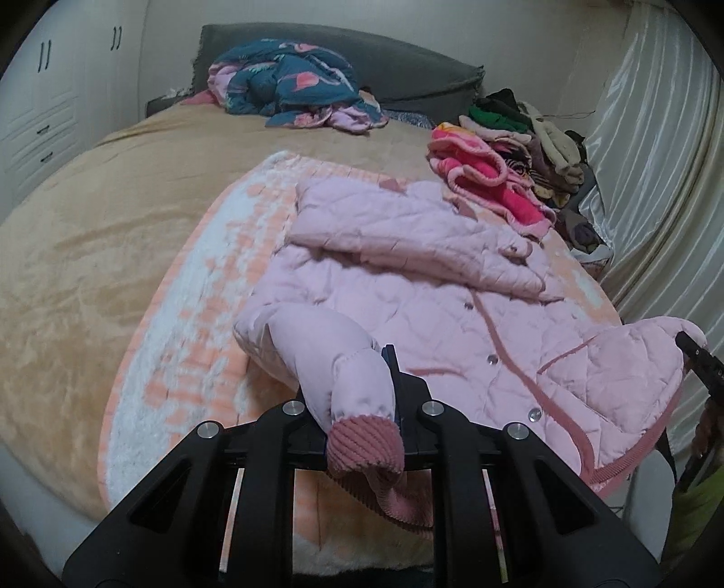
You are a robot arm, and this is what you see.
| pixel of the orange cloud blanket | [190, 344] |
